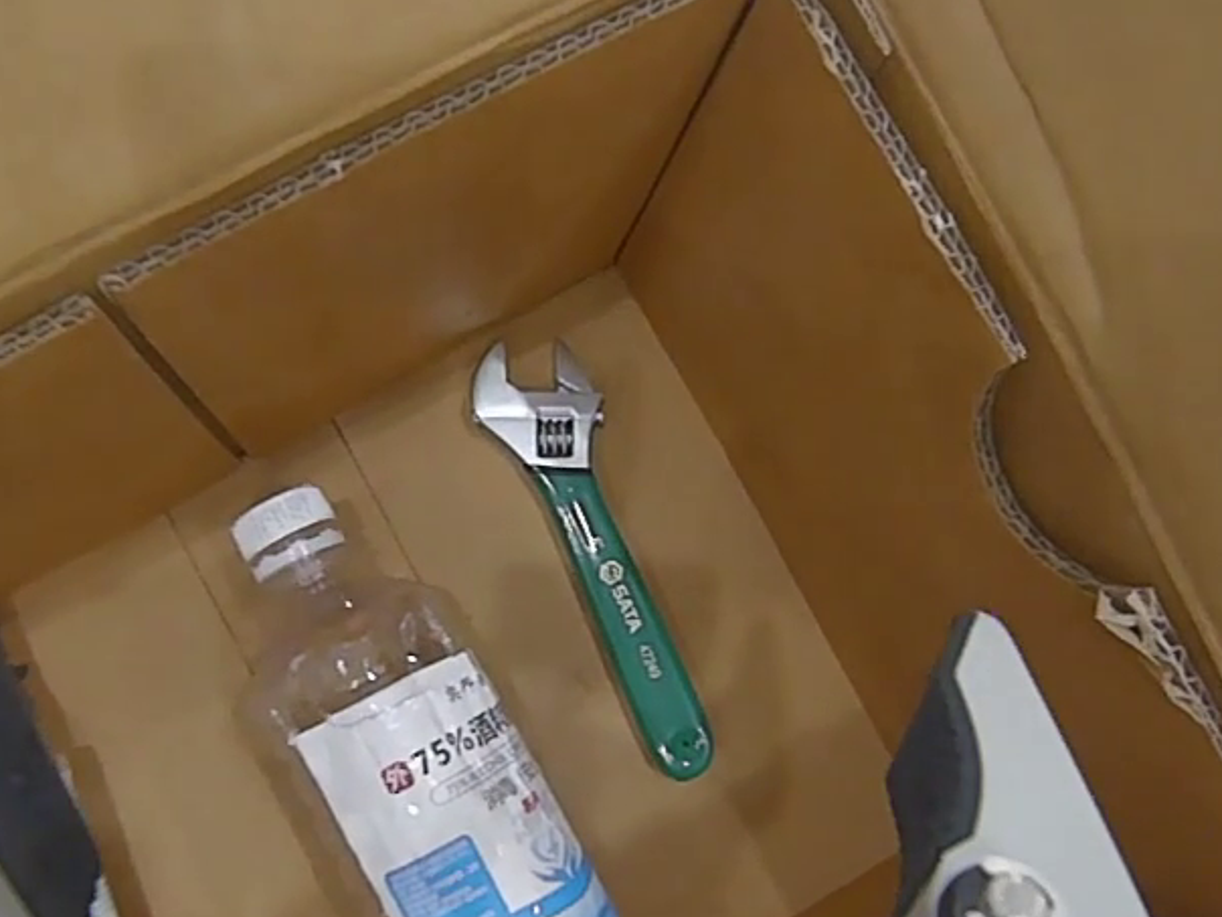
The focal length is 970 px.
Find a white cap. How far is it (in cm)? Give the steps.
Pixel: (294, 511)
Opposite edges: (236, 542), (327, 497)
Span in pixels = √((327 - 236)² + (542 - 497)²) = 102 px
True span ≈ 2.9 cm
Distance from the camera = focal length × true span / span in pixels = 970 × 2.9 / 102 = 27.6 cm
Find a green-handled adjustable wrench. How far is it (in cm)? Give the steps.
Pixel: (555, 422)
Opposite edges: (529, 390), (713, 747)
Span in pixels = √((713 - 529)² + (747 - 390)²) = 402 px
True span ≈ 11.8 cm
Distance from the camera = focal length × true span / span in pixels = 970 × 11.8 / 402 = 28.5 cm
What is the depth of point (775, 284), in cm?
24.1
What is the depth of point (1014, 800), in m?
0.094
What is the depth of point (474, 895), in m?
0.247
